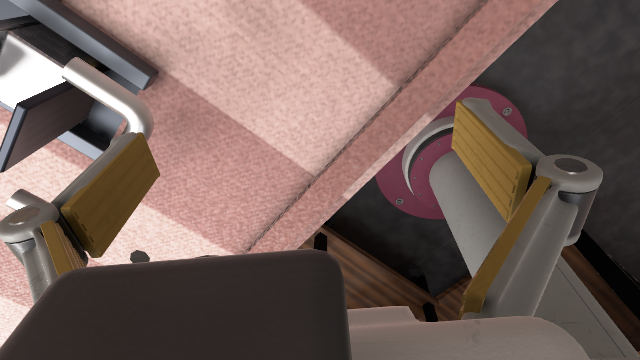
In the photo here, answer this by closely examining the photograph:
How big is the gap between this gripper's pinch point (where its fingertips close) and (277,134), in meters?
0.164

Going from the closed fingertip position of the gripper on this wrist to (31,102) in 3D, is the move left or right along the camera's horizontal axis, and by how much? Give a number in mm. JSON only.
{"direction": "left", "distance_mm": 169}

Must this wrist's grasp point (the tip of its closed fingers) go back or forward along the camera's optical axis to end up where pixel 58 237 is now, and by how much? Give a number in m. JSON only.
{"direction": "back", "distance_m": 0.064}

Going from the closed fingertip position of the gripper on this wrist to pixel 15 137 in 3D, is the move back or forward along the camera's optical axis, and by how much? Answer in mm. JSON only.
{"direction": "forward", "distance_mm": 56}

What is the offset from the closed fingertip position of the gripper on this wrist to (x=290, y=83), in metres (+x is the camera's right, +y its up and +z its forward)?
(-0.016, 0.063, 0.134)

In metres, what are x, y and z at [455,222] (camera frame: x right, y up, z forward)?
(0.322, -0.101, 0.849)

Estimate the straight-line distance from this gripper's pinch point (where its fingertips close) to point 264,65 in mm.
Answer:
152

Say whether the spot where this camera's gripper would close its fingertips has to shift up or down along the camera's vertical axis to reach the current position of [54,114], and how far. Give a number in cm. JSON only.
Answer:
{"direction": "up", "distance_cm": 2.7}

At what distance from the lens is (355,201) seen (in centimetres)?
129.1

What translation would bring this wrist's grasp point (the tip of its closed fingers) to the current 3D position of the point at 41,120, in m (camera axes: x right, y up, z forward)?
(-0.180, 0.021, 0.072)

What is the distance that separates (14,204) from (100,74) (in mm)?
130

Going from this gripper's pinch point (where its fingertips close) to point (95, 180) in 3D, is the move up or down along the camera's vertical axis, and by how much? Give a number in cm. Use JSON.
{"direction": "down", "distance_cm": 2.0}

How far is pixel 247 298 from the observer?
3.3cm

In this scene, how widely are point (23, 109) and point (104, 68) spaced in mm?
91

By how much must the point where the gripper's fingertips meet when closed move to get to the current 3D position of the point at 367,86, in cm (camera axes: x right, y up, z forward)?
(5.0, 6.0, 13.4)

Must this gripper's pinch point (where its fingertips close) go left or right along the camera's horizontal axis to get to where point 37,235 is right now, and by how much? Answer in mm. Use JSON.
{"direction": "left", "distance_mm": 77}

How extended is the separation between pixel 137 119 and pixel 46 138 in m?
0.102

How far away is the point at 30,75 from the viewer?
26.6 cm

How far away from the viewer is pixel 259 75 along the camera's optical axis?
303mm

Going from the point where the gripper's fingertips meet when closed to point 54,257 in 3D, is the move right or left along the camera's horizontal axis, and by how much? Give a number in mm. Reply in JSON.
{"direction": "left", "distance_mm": 64}
